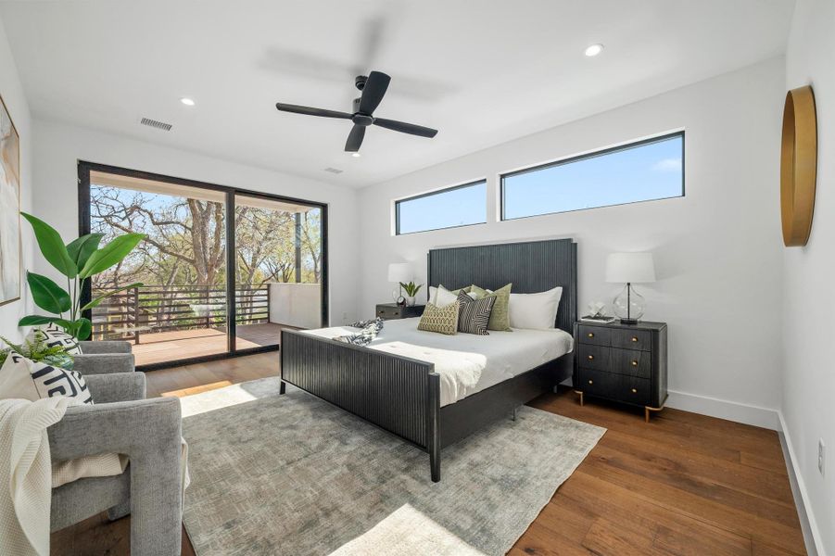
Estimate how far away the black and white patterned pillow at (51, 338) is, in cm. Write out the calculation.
Edges: (27, 335), (82, 352)
Real size ≈ 33.2 cm
Size in the image = √((82 - 27)² + (352 - 335)²) = 58 px
Focal length ≈ 350 px
Distance = focal length · real size / size in the image = 350 · 33.2 / 58 = 200.3 cm
